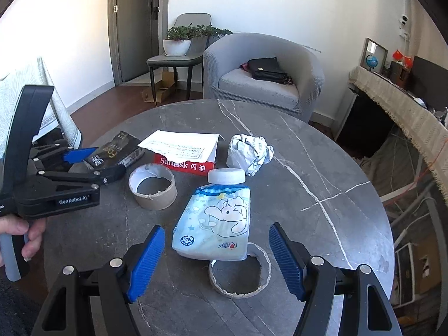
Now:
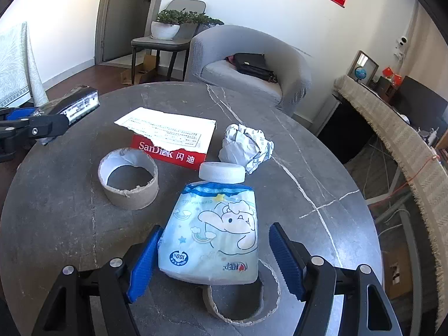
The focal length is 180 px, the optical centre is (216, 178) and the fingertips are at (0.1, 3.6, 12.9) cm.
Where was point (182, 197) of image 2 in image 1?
[193, 197]
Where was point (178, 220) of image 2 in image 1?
[189, 214]
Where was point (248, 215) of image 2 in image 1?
[242, 207]
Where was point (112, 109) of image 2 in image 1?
[136, 132]
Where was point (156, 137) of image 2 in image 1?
[169, 154]
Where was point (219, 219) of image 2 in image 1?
[220, 212]
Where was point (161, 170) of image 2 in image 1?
[178, 178]
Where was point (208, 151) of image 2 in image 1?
[215, 159]
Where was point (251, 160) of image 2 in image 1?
[251, 164]
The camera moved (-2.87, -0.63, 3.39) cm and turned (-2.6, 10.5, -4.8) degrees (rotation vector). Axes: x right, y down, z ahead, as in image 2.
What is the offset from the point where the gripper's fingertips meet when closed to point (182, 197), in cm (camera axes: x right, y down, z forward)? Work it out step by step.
Match in image 1: (193, 197)
Lens distortion: small
Without the rotation = (193, 197) rotated by (2.6, -10.5, 4.8) degrees = (157, 186)
Parallax in x = 157 - 182 = -25 px
Pixels from centre = 157 - 216 = -59 px
Depth = (focal length * move right - pixels from centre * move ahead) / parallax = (180 * (-2.87) - (-59) * 3.39) / (-25) = (-516.6 - (-200.01)) / (-25) = -316.59 / (-25) = 12.7 cm
Right of the camera = (x - centre x) * depth / focal length = (182 - 216) * 12.7 / 180 = -2.4 cm
Down from the camera = (y - centre y) * depth / focal length = (197 - 178) * 12.7 / 180 = 1.3 cm
Offset = (right, down, depth) - fingertips = (-2.4, 1.3, 12.7) - (0.1, 3.6, 12.9) = (-2.5, -2.3, -0.2) cm
Would closing now pinch that exact spot? no
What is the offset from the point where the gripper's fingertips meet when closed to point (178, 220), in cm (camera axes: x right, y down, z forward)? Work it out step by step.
Match in image 1: (189, 214)
Lens distortion: small
Without the rotation = (189, 214) rotated by (2.6, -10.5, 4.8) degrees = (152, 203)
Parallax in x = 152 - 178 = -26 px
Pixels from centre = 152 - 216 = -64 px
Depth = (focal length * move right - pixels from centre * move ahead) / parallax = (180 * (-2.87) - (-64) * 3.39) / (-26) = (-516.6 - (-216.96)) / (-26) = -299.64 / (-26) = 11.5 cm
Right of the camera = (x - centre x) * depth / focal length = (178 - 216) * 11.5 / 180 = -2.4 cm
Down from the camera = (y - centre y) * depth / focal length = (220 - 178) * 11.5 / 180 = 2.7 cm
Offset = (right, down, depth) - fingertips = (-2.4, 2.7, 11.5) - (0.1, 3.6, 12.9) = (-2.5, -0.9, -1.4) cm
Would closing now pinch that exact spot? maybe
